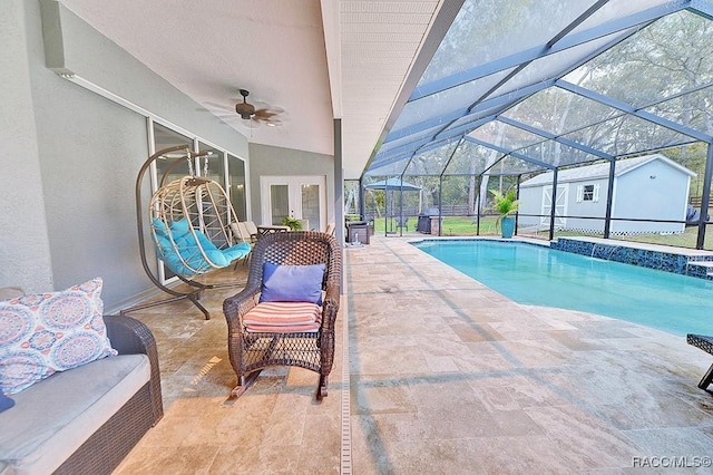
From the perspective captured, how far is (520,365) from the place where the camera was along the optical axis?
2234mm

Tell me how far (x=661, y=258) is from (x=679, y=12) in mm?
4546

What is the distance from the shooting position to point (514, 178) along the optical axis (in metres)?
12.1

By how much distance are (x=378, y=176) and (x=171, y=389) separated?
40.3 feet

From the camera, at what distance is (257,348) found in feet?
7.88

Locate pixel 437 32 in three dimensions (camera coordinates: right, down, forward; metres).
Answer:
(0.65, -1.64, 2.30)

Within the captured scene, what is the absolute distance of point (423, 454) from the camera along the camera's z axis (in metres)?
1.44

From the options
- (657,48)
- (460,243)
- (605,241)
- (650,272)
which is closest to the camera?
(657,48)

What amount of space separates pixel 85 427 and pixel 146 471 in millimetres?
395

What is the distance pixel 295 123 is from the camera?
5730 millimetres

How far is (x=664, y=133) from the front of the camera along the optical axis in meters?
6.42

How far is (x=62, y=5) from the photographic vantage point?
255 cm

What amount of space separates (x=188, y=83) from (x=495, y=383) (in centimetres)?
520

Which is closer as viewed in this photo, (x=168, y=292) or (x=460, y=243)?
(x=168, y=292)

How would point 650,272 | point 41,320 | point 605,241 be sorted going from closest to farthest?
point 41,320
point 650,272
point 605,241

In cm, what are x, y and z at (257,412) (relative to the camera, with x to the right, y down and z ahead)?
(-59, 105, 173)

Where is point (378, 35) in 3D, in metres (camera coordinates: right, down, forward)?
(0.18, -1.64, 2.34)

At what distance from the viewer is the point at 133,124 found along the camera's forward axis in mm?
3543

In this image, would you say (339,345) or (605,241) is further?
(605,241)

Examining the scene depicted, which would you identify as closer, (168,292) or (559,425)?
(559,425)

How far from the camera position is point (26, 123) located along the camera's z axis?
228 cm

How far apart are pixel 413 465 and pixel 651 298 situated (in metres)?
5.31

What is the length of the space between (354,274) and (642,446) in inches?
159
